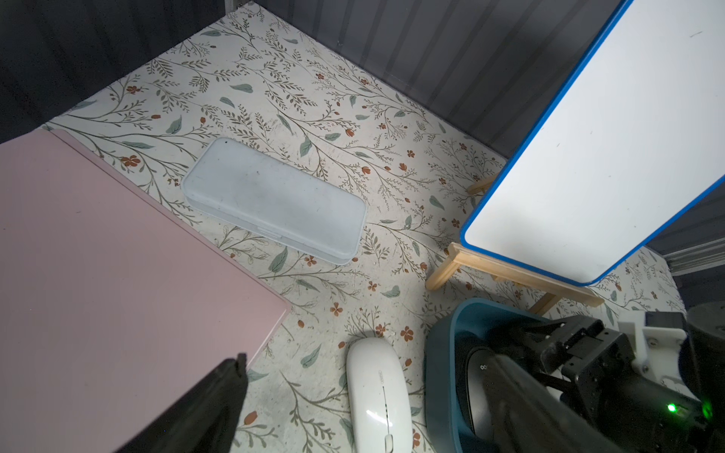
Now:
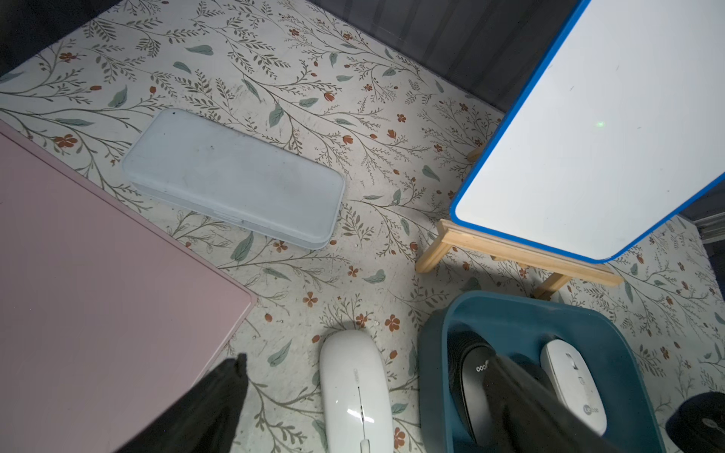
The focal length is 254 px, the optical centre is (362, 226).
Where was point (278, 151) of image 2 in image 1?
[311, 178]
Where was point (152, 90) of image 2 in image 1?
[202, 120]
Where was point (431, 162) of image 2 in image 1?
[436, 193]
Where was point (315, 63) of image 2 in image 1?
[338, 104]
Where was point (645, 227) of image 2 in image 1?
[620, 255]
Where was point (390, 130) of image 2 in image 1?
[401, 164]
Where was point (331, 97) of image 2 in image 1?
[351, 133]
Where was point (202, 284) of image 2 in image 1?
[245, 291]
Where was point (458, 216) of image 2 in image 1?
[466, 240]
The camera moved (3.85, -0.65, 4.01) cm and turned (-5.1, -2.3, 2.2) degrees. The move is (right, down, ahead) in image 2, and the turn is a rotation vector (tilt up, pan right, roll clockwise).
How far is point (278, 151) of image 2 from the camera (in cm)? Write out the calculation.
Match in image 1: (311, 178)
Lens distortion: small
Corrected for the turn = (311, 178) rotated by (5.1, 2.3, -2.2) degrees = (318, 156)
Parallax in x = 318 − 278 = 40 px
Pixels from centre = 318 − 362 = -44 px
Depth = (focal length × move right − pixels from centre × move ahead) ÷ parallax = (254 × 3.85 − (-44) × 4.01) ÷ 40 = (977.9 − (-176.44)) ÷ 40 = 1154.34 ÷ 40 = 28.9 cm
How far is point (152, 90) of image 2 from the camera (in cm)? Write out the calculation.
Match in image 1: (202, 120)
Lens distortion: small, but non-square pixels can throw off triangulation
Depth ≈ 29.6 cm
